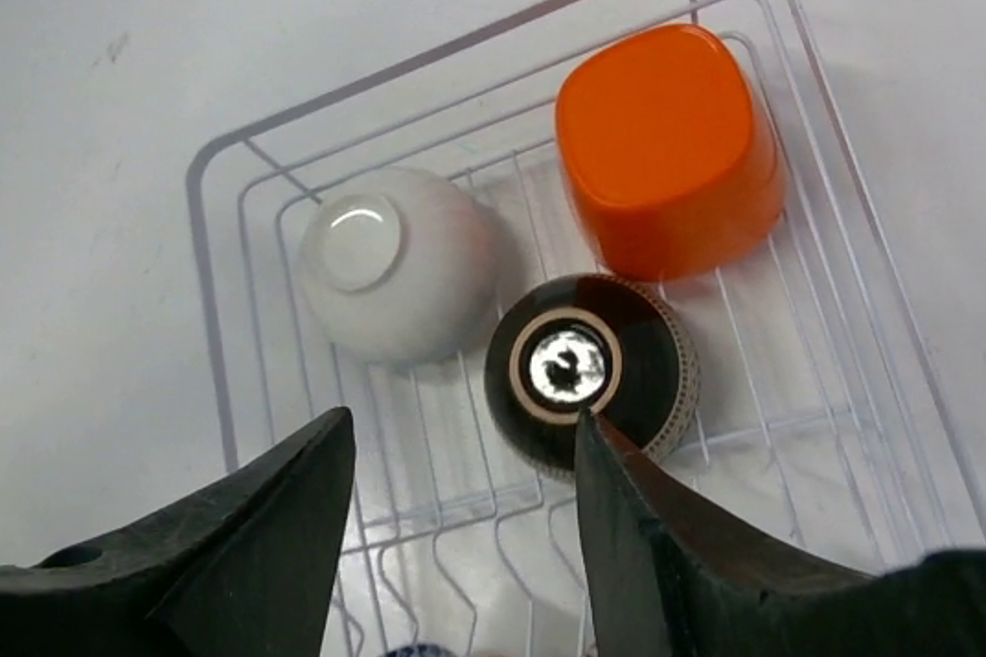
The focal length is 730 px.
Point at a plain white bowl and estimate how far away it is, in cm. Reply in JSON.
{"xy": [396, 260], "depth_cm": 37.2}
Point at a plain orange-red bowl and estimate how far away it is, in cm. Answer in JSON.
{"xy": [663, 131], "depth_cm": 31.9}
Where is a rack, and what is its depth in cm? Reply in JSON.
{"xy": [826, 442], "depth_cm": 36.9}
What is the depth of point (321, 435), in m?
0.13
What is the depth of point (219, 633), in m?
0.08
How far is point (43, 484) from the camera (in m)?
0.53
